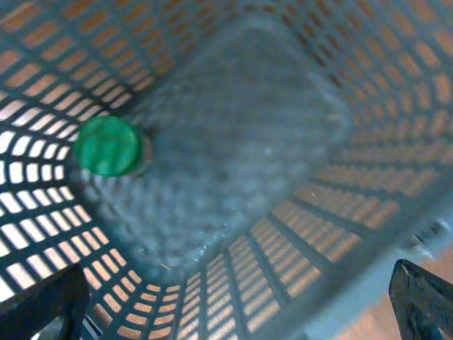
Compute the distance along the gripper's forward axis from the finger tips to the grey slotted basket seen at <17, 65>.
167 millimetres.
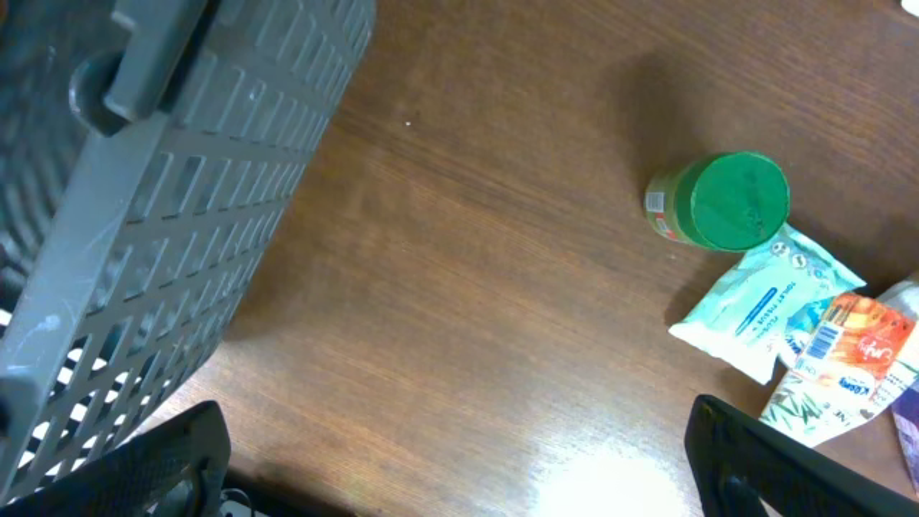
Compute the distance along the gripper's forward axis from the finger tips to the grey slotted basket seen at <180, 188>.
98 millimetres.
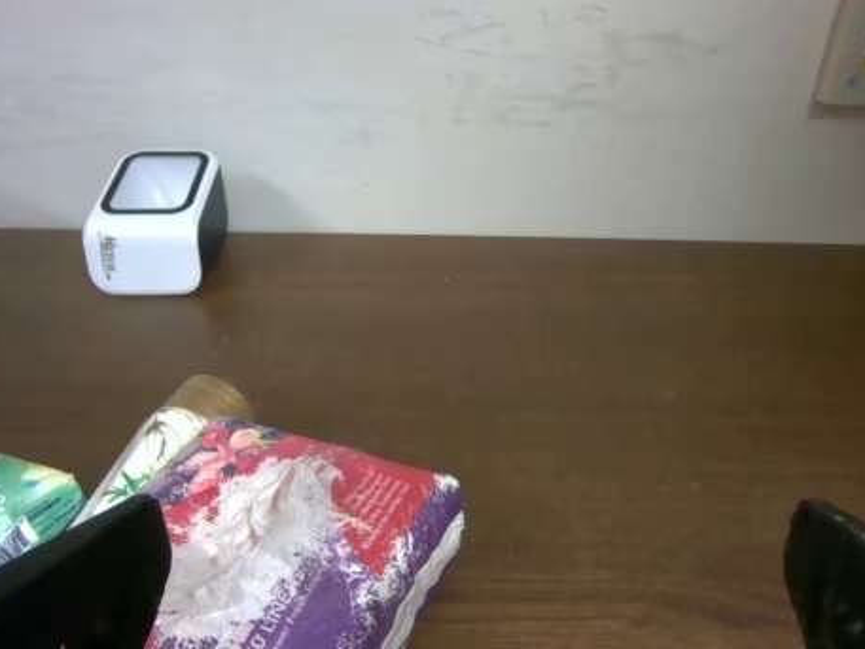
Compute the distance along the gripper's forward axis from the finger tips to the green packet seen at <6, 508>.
136 millimetres.
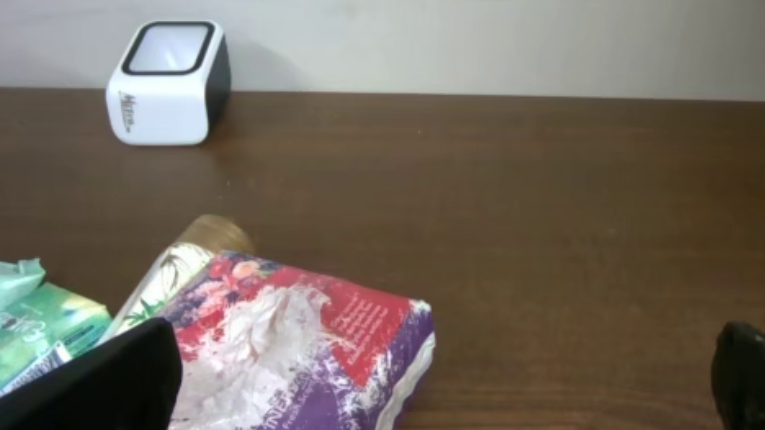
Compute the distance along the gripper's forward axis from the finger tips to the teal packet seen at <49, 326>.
135 millimetres.
